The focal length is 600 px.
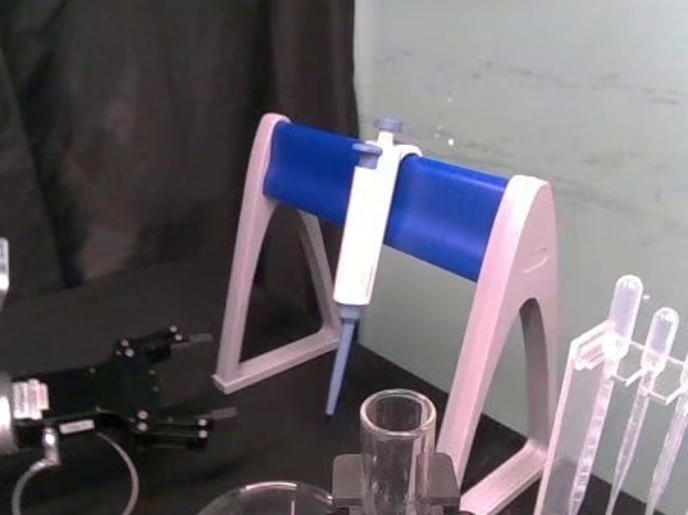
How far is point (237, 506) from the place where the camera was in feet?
1.089

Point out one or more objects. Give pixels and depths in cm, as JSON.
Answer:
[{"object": "black curtain", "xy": [90, 72], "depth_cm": 76.7}]

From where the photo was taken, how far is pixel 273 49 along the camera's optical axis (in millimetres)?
873

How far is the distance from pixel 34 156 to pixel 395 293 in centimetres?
60.7

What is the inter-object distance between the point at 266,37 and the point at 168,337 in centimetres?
54.7

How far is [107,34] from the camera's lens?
0.763 meters

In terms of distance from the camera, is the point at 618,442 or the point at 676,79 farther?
the point at 618,442

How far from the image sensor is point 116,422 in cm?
42.4

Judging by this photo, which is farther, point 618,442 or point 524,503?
point 618,442

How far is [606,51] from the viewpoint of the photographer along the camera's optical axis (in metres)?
0.703

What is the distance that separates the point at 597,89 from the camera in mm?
720

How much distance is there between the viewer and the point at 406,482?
0.137 m

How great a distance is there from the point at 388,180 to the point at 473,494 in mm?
260

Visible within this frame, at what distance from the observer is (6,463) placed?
1.696 feet

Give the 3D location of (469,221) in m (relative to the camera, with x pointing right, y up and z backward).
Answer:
(0.083, 0.024, -0.401)

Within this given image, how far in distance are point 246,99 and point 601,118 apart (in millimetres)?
491

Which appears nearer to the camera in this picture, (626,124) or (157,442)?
(157,442)

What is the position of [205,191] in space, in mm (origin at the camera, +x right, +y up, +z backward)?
(-210, 100, -918)
